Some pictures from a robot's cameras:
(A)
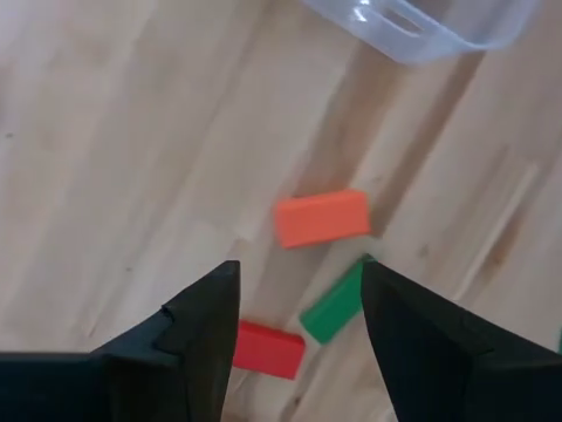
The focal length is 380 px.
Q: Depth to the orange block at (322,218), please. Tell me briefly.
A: The camera is 26.2 centimetres from the orange block at (322,218).
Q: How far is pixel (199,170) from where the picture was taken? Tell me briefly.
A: 27.2 centimetres, roughly.
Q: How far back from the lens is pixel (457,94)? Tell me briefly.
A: I'd estimate 29.1 centimetres.
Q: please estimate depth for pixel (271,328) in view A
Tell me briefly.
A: It's roughly 29.8 centimetres from the lens.
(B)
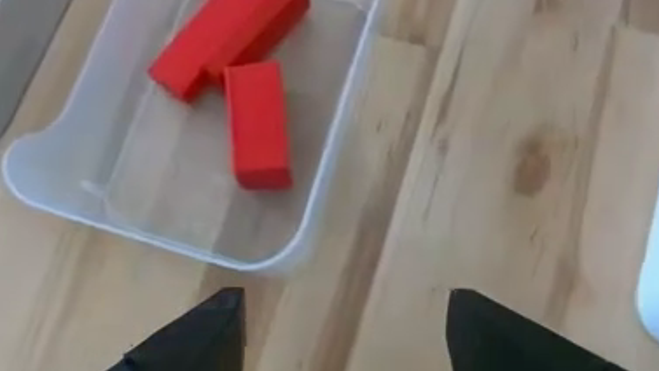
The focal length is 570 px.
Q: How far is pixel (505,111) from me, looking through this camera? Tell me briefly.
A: The depth is 33.0 centimetres.
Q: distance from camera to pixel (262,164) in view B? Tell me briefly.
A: Roughly 28.9 centimetres from the viewpoint.
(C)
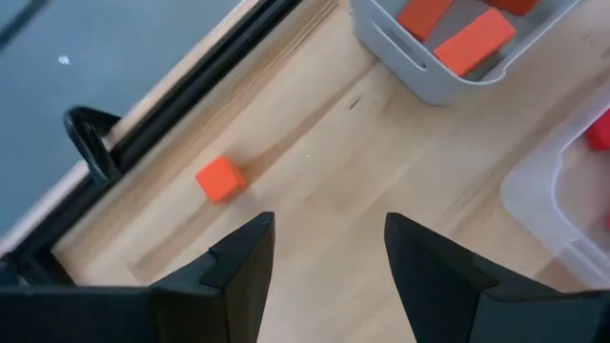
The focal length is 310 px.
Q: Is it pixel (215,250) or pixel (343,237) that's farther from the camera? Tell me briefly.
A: Pixel (343,237), it's more distant.
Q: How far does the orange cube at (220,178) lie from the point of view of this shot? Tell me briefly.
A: Roughly 26.6 centimetres.
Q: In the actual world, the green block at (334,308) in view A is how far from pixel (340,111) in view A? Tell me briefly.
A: ~14.7 centimetres
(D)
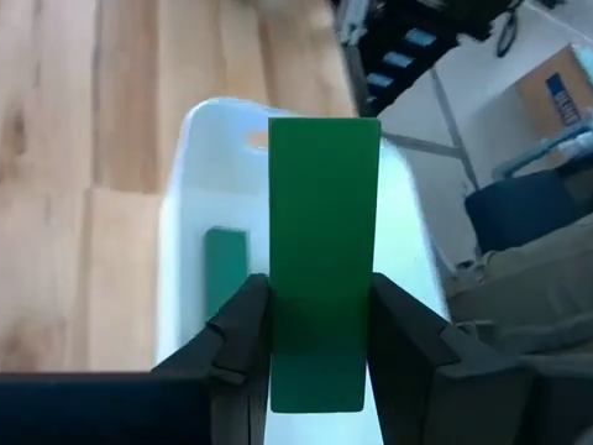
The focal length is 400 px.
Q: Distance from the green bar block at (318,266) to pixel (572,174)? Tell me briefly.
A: It comes to 151.8 centimetres.
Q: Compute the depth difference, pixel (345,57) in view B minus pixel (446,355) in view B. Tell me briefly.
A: Pixel (345,57) in view B sits 5.6 centimetres further back.
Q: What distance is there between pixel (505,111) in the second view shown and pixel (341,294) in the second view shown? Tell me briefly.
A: My estimate is 14.1 centimetres.
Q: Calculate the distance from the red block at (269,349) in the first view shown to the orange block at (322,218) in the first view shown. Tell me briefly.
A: I'd say 11.0 centimetres.
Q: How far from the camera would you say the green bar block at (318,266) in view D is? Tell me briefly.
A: Roughly 9.5 centimetres from the viewpoint.
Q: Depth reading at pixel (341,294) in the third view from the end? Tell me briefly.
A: About 30.0 centimetres from the camera.
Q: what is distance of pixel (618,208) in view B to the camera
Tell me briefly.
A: I'd estimate 30.9 centimetres.
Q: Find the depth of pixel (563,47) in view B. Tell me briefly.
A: I'd estimate 34.1 centimetres.
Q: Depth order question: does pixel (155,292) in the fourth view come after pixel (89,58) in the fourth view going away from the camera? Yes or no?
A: No
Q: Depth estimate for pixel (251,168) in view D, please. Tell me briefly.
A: That's 25.3 centimetres.
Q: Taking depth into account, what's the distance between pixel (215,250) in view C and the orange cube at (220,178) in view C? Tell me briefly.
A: Straight line: 19.9 centimetres.
